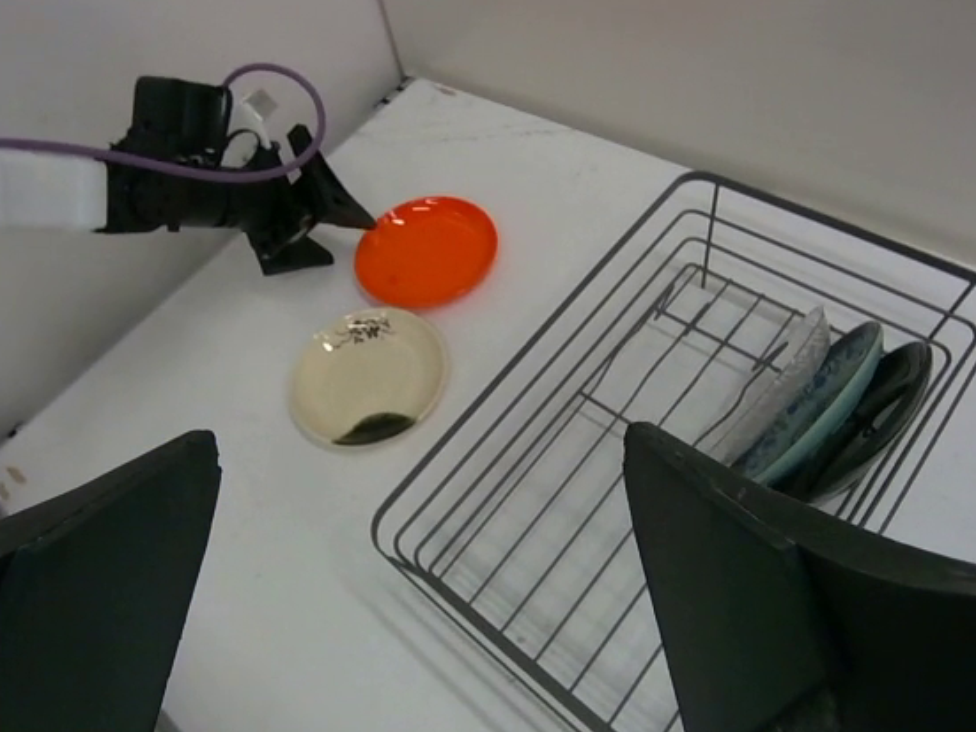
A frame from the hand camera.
What's the approach distance from the fingertips to the dish rack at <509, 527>? Reply in plain English. Counting only the direction the gripper points, the dish rack is ahead of the jaw tips by 16.8 centimetres.
What's the approach distance from the fingertips to the grey-teal patterned plate at <824, 403>? Reply in plain English. Counting only the direction the gripper points, the grey-teal patterned plate at <824, 403> is ahead of the jaw tips by 16.1 centimetres.
Operator check: the grey-teal patterned plate at <824, 403> left or right of TCP? Reply in plain English. Aligning the TCP with the grey-teal patterned plate at <824, 403> requires a shift to the right.
How far do I need to slide sideways to line up with the dish rack? Reply in plain English. The side-to-side move that centers the gripper on the dish rack is 5.7 centimetres right.
